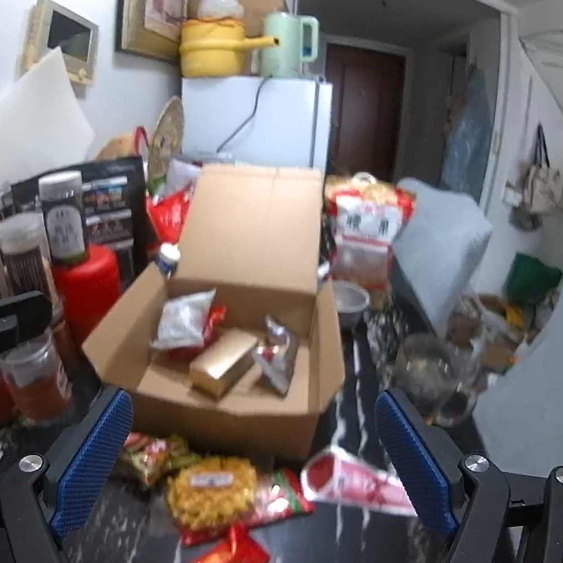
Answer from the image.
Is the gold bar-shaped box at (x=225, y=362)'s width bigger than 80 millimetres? No.
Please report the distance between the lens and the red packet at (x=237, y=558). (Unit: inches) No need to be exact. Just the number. 9
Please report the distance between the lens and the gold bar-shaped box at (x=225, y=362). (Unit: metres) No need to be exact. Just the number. 0.45
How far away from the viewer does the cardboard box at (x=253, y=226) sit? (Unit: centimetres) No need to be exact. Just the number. 57
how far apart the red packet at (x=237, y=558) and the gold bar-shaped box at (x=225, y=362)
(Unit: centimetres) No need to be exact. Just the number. 25
